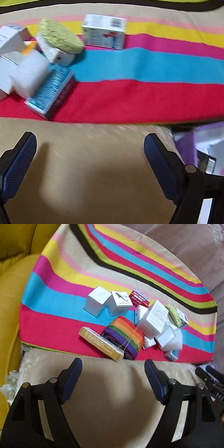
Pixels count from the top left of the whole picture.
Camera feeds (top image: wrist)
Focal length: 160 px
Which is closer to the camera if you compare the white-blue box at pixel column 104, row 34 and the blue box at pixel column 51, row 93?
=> blue box
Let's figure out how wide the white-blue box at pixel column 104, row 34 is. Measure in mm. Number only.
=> 66
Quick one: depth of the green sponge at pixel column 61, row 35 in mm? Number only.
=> 216
